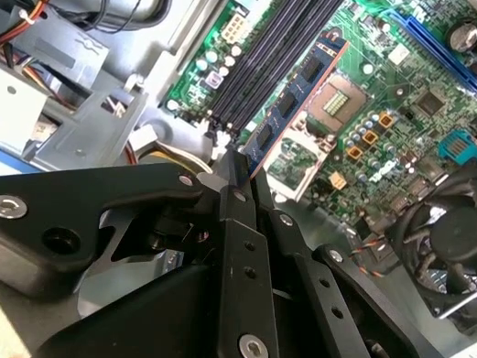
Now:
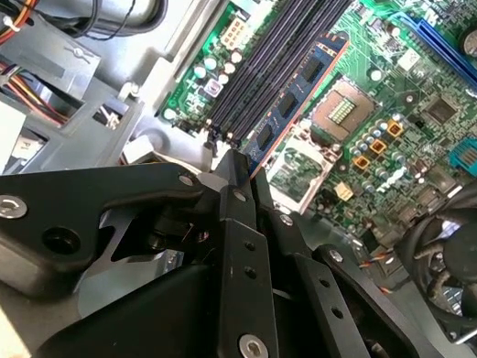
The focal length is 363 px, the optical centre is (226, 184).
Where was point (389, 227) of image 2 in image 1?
[381, 215]
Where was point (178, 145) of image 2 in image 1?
[180, 135]
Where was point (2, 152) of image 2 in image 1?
[24, 130]
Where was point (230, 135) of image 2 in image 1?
[229, 125]
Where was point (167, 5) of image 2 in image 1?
[171, 1]
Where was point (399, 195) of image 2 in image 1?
[391, 185]
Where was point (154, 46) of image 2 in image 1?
[158, 40]
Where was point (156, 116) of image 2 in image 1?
[159, 107]
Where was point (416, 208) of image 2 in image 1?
[406, 197]
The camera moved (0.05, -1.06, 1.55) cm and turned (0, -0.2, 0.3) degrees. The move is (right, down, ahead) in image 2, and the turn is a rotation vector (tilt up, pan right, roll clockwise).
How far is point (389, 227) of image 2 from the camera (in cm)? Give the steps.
In image 1: (381, 215)
Lens distortion: small
Without the rotation = (381, 215) rotated by (0, 0.2, -0.3) degrees = (383, 214)
Disparity in y = 214 − 227 = -13 px
Pixels from centre = 214 − 184 = 30 px
Depth = (focal length × move down − pixels from centre × move ahead) / disparity = (363 × (-1.06) − 30 × 1.55) / (-13) = (-384.78 − 46.5) / (-13) = -431.28 / (-13) = 33.2 cm
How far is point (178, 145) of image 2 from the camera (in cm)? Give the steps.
In image 1: (180, 135)
Lens distortion: small
Without the rotation = (180, 135) rotated by (0, 0.2, -0.3) degrees = (181, 135)
Disparity in y = 135 − 145 = -10 px
Pixels from centre = 135 − 184 = -49 px
Depth = (focal length × move down − pixels from centre × move ahead) / disparity = (363 × (-1.06) − (-49) × 1.55) / (-10) = (-384.78 − (-75.95)) / (-10) = -308.83 / (-10) = 30.9 cm
